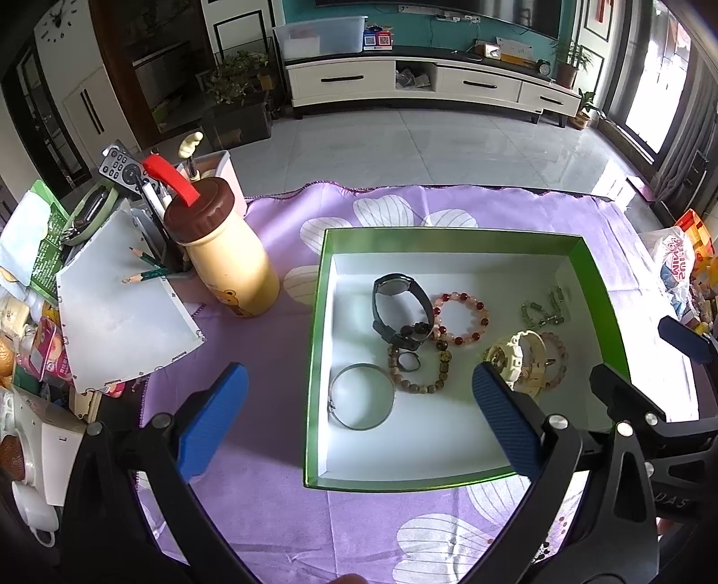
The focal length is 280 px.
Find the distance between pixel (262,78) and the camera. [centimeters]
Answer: 121.9 centimeters.
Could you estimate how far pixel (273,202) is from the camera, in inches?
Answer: 14.5 inches.
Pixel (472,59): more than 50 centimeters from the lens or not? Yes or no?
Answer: Yes.
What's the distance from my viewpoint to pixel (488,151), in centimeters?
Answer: 120.9 centimeters.
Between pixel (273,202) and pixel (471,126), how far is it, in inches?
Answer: 59.5 inches.
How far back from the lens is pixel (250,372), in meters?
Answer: 0.244 meters.
